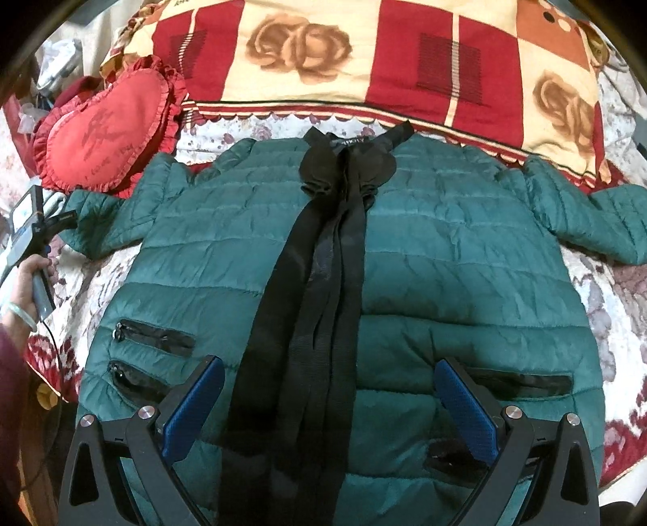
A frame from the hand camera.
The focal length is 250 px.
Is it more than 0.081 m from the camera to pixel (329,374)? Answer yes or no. Yes.
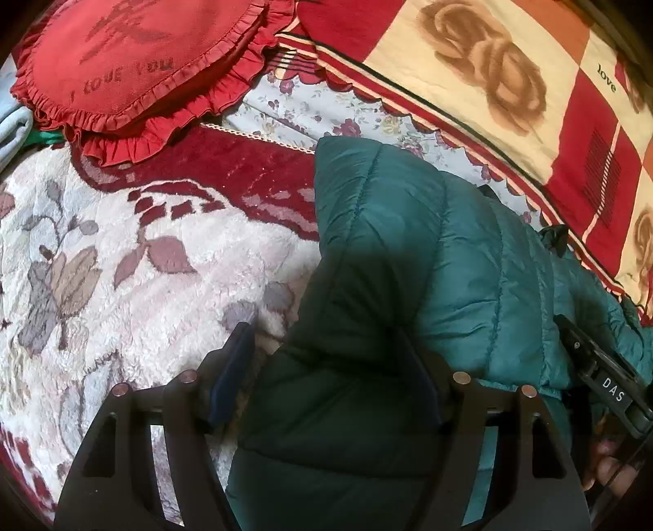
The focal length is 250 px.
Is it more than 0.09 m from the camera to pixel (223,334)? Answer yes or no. Yes.
